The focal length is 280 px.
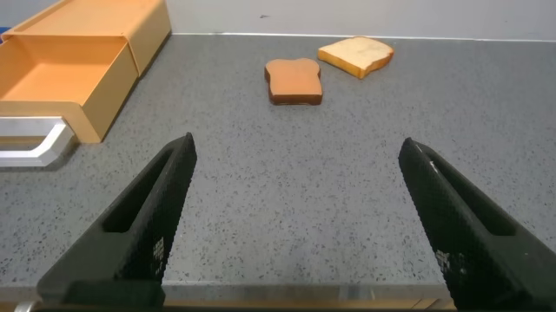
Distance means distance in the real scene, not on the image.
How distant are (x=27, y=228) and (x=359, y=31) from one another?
670 millimetres

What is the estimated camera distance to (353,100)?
1.489ft

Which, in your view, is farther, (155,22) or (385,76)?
(155,22)

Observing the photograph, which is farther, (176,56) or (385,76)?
(176,56)

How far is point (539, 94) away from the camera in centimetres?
47.5

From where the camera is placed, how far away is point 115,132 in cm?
39.4

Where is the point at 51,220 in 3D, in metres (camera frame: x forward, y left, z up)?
(0.292, 0.235, -0.064)

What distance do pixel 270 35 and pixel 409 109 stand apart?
1.172 feet

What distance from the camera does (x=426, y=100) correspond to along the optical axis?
1.511ft

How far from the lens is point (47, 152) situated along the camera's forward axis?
12.54 inches

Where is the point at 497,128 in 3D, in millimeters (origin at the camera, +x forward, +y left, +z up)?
(408, -324, 45)

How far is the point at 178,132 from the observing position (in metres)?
0.394

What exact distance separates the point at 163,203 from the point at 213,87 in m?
0.417

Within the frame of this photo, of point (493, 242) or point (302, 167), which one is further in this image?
point (302, 167)

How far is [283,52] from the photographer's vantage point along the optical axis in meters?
0.578

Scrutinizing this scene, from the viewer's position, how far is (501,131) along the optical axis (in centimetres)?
40.5

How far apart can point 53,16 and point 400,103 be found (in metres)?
0.635
